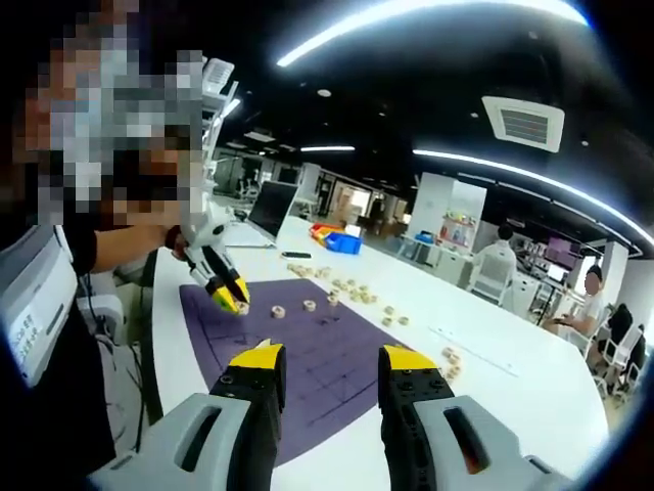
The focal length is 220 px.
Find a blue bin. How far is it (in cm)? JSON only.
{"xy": [339, 242], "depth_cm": 104.7}
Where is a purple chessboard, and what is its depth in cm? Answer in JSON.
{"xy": [332, 345], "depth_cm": 35.9}
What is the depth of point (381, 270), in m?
0.925
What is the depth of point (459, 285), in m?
2.849
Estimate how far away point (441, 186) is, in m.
4.674
